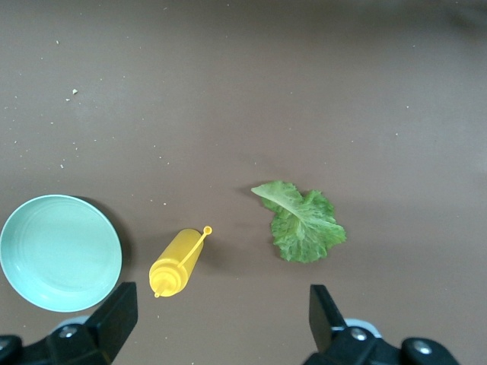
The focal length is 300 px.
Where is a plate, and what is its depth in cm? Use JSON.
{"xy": [62, 250], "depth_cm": 49.3}
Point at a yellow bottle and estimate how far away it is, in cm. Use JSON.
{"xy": [170, 273], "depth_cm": 34.5}
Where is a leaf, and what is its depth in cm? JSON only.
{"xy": [305, 230], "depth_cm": 47.3}
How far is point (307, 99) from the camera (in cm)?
46.6
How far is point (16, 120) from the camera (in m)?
0.471
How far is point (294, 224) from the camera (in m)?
0.473
